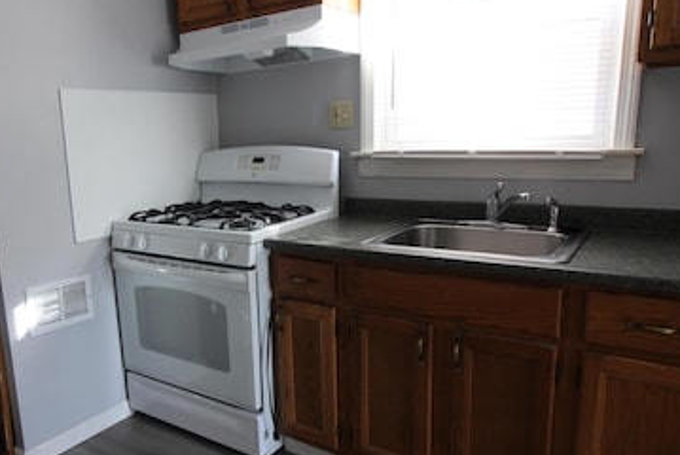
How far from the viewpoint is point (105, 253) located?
8.05 ft

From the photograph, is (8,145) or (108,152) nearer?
(8,145)

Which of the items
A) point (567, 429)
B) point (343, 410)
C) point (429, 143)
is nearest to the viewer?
point (567, 429)

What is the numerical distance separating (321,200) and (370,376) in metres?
0.87

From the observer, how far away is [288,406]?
224cm

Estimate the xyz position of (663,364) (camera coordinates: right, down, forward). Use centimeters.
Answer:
(80, 35, 159)

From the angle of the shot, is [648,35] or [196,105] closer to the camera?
[648,35]

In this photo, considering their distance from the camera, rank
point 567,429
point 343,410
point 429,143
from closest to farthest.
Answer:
point 567,429 → point 343,410 → point 429,143

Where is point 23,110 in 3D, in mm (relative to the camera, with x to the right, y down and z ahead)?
(-1199, -444, 2070)

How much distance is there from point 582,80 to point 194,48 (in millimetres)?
1564

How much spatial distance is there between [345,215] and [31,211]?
1.34 meters

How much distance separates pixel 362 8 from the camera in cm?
254

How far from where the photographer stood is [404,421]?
2.00 metres

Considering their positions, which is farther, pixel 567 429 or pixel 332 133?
pixel 332 133

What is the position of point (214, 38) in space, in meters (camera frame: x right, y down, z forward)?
(-0.55, -0.82, 2.52)

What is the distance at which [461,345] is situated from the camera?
184 cm

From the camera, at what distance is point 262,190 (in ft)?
9.02

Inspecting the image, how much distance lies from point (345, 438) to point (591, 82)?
60.6 inches

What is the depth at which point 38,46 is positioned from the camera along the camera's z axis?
2.11 metres

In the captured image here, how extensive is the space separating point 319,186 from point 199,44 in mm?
830

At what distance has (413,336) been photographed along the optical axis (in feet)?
6.31

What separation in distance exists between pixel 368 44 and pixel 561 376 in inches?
60.5

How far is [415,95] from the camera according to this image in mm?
2541
